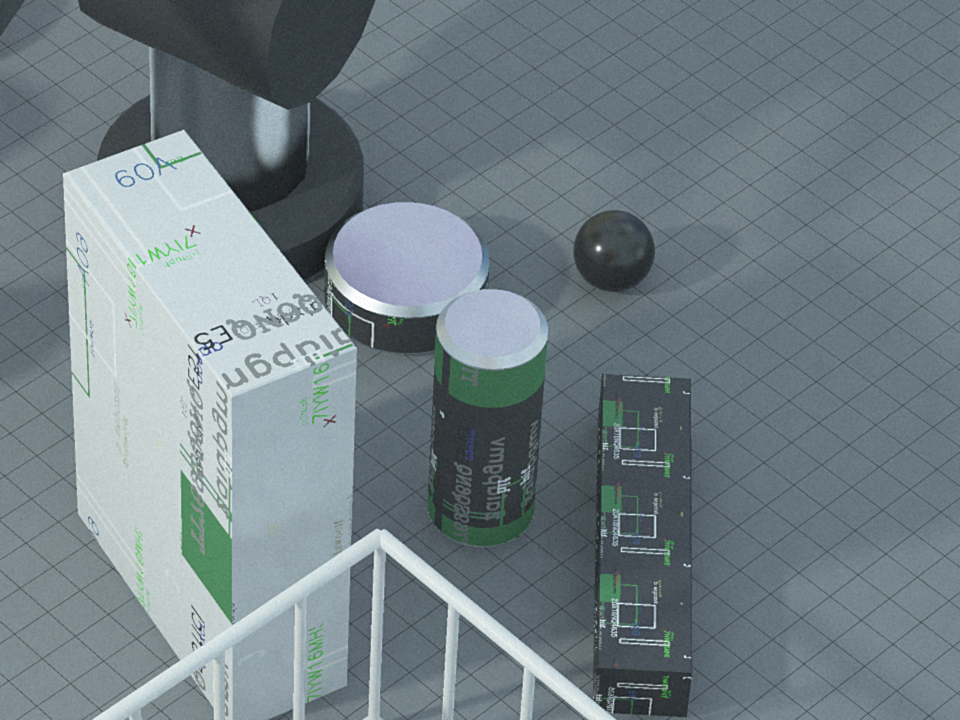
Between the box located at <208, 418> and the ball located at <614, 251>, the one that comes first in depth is the box.
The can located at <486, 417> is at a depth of 1.89 m.
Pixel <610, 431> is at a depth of 1.97 m.
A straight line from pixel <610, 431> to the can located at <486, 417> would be 0.10 m long.
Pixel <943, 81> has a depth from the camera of 2.22 m.
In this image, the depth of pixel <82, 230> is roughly 1.80 m.
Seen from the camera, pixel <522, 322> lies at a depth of 1.88 m.
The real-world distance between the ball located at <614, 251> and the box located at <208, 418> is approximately 0.38 m.
